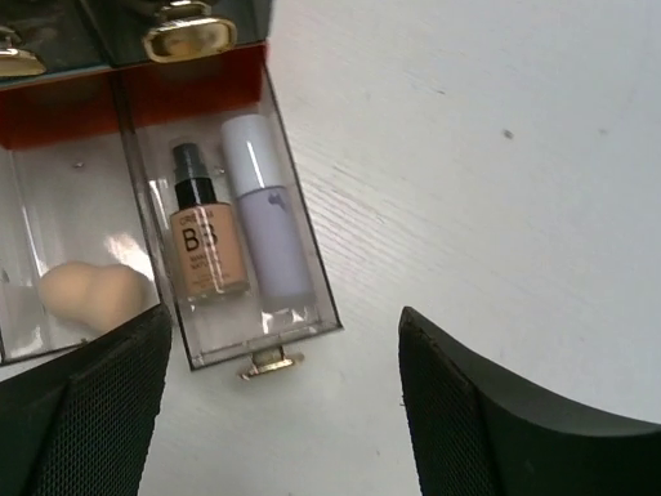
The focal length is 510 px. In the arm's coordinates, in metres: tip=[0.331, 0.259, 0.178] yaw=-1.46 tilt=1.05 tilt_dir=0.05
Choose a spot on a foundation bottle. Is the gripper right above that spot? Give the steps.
Foundation bottle: at (201, 249)
Spot straight below the gripper: (264, 332)
Offset right in the image ≈ -0.036 m
Offset up in the image ≈ 0.043 m
Image right, in the arm's axes = (cos(yaw), sin(yaw)) = (cos(-1.46), sin(-1.46)) = (0.111, -0.994)
Image up, in the arm's axes = (-sin(yaw), cos(yaw)) = (0.994, 0.111)
Move = offset right × image right + offset up × image up = -0.036 × (0.111, -0.994) + 0.043 × (0.994, 0.111) = (0.039, 0.041) m
New position = tip + move = (0.331, 0.259) + (0.039, 0.041) = (0.370, 0.300) m
Distance to move = √(0.039² + 0.041²) = 0.057 m
Lined up (within 0.02 m)? 0.057 ≥ 0.02, so no
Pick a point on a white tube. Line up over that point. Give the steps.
White tube: at (266, 223)
Spot straight below the gripper: (264, 332)
Offset right in the image ≈ -0.001 m
Offset up in the image ≈ 0.061 m
Image right, in the arm's axes = (cos(yaw), sin(yaw)) = (cos(-1.46), sin(-1.46)) = (0.111, -0.994)
Image up, in the arm's axes = (-sin(yaw), cos(yaw)) = (0.994, 0.111)
Move = offset right × image right + offset up × image up = -0.001 × (0.111, -0.994) + 0.061 × (0.994, 0.111) = (0.061, 0.008) m
New position = tip + move = (0.331, 0.259) + (0.061, 0.008) = (0.392, 0.267) m
Distance to move = √(0.061² + 0.008²) = 0.062 m
Lined up before the move (within 0.02 m)? 0.062 ≥ 0.02, so no
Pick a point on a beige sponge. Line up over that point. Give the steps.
Beige sponge: at (92, 296)
Spot straight below the gripper: (264, 332)
Offset right in the image ≈ -0.093 m
Offset up in the image ≈ 0.016 m
Image right, in the arm's axes = (cos(yaw), sin(yaw)) = (cos(-1.46), sin(-1.46)) = (0.111, -0.994)
Image up, in the arm's axes = (-sin(yaw), cos(yaw)) = (0.994, 0.111)
Move = offset right × image right + offset up × image up = -0.093 × (0.111, -0.994) + 0.016 × (0.994, 0.111) = (0.006, 0.094) m
New position = tip + move = (0.331, 0.259) + (0.006, 0.094) = (0.337, 0.353) m
Distance to move = √(0.006² + 0.094²) = 0.094 m
Lined up before the move (within 0.02 m)? 0.094 ≥ 0.02, so no
